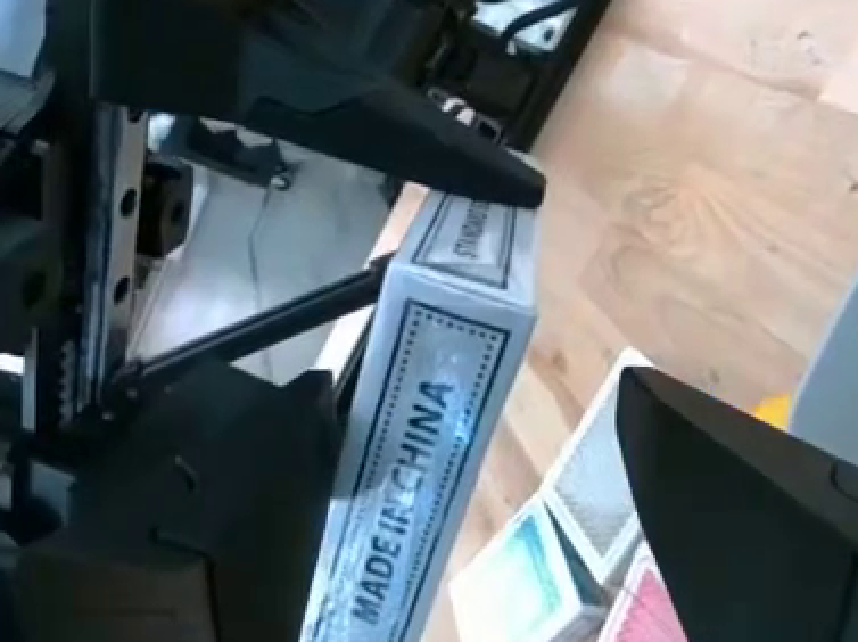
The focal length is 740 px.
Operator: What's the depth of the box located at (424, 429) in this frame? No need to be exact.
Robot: 10 centimeters
